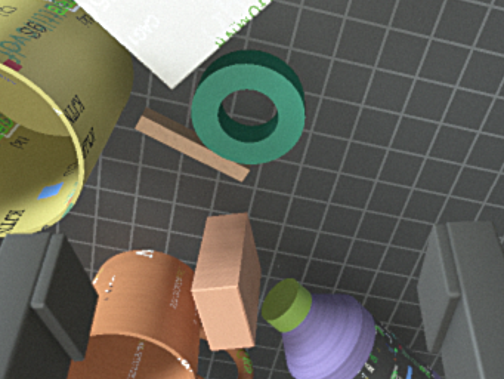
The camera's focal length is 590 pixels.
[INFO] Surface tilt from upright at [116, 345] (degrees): 5
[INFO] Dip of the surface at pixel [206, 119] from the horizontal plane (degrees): 0
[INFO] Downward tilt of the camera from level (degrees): 54
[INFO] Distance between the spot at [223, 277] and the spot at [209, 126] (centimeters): 8.2
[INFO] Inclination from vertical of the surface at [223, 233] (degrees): 0
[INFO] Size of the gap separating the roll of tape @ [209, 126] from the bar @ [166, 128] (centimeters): 0.4
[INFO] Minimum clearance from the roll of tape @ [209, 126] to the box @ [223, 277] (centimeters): 4.8
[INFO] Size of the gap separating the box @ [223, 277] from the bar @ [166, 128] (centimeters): 3.0
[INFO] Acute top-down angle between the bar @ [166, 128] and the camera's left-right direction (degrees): 29
